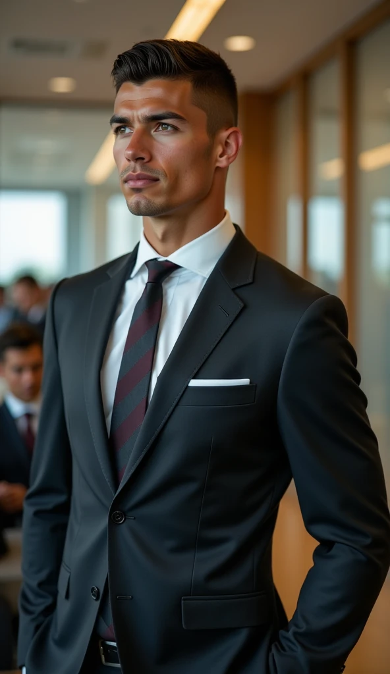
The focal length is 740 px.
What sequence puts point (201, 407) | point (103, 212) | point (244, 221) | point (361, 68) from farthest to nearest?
point (103, 212)
point (244, 221)
point (361, 68)
point (201, 407)

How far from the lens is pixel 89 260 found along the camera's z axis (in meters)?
10.3

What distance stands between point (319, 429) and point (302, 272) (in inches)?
182

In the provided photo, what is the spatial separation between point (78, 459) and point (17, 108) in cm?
579

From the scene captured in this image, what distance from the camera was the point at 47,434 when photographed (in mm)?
1448

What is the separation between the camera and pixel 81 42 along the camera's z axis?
5.05m

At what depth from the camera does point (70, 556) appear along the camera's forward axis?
133 centimetres

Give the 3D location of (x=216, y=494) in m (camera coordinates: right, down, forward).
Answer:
(0.03, 0.25, 1.18)

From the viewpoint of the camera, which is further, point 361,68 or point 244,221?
point 244,221

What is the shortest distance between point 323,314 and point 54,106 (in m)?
5.88

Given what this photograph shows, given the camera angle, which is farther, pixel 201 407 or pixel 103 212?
pixel 103 212

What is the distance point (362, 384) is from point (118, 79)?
3.63m

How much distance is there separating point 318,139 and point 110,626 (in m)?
4.75

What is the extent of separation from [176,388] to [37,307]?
6.68 m

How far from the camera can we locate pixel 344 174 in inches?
191

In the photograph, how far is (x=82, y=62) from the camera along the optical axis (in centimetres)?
543

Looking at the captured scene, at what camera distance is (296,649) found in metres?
1.17

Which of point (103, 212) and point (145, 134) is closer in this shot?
point (145, 134)

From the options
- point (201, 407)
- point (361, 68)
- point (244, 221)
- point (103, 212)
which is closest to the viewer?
point (201, 407)

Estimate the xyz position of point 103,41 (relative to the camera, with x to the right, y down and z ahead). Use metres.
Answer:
(-0.63, -2.03, 5.04)

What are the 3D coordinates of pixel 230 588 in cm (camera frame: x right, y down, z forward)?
(6, 41, 119)

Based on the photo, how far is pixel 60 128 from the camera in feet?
22.6

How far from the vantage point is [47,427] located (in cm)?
145
